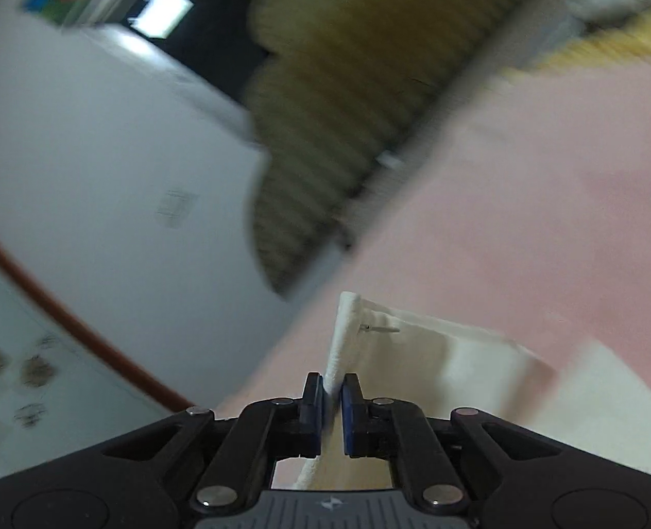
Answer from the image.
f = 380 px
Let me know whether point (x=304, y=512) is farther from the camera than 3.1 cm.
Yes
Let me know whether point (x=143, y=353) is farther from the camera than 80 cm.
Yes
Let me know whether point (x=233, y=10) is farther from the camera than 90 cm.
Yes
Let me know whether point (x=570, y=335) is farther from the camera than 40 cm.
No
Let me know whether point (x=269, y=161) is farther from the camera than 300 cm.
No
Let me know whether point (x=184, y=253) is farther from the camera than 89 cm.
Yes
